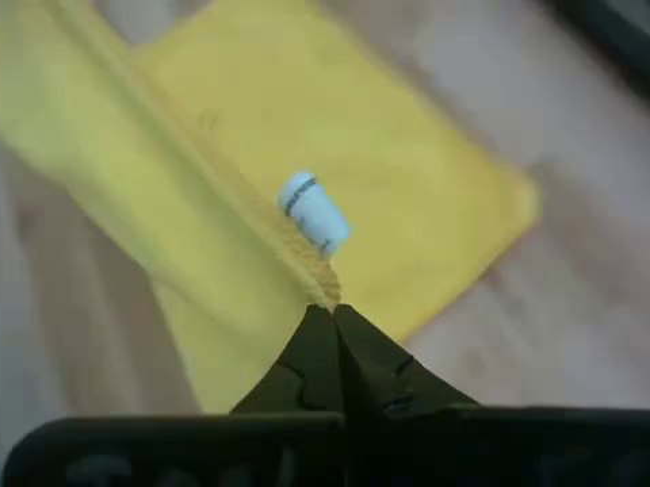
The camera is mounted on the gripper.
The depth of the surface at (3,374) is 10 inches.
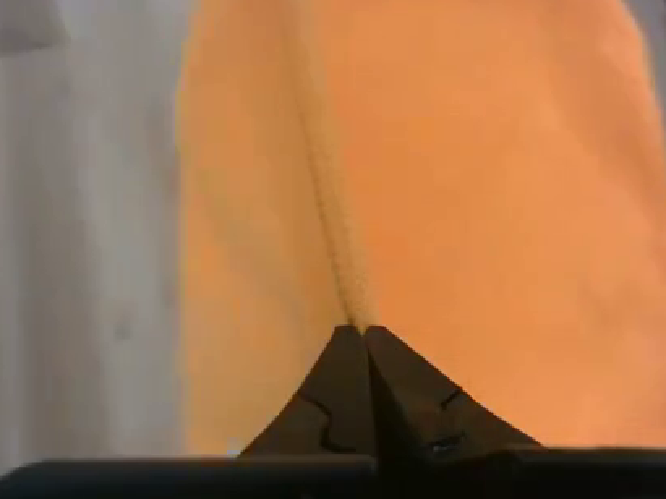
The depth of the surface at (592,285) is 10 inches.
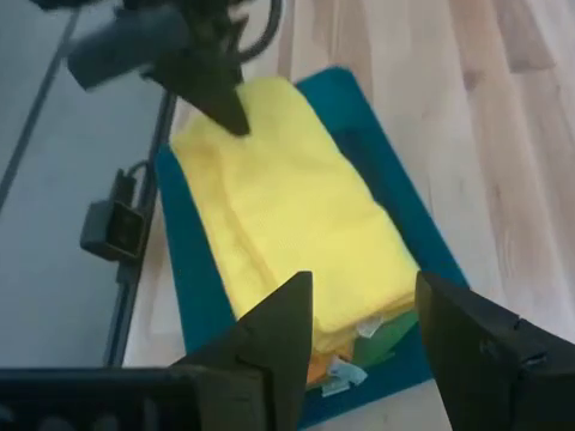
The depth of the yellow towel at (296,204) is 10 inches.
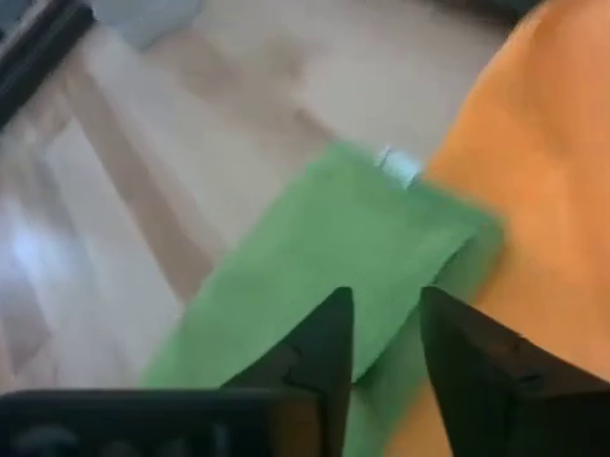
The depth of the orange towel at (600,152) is 5 inches.
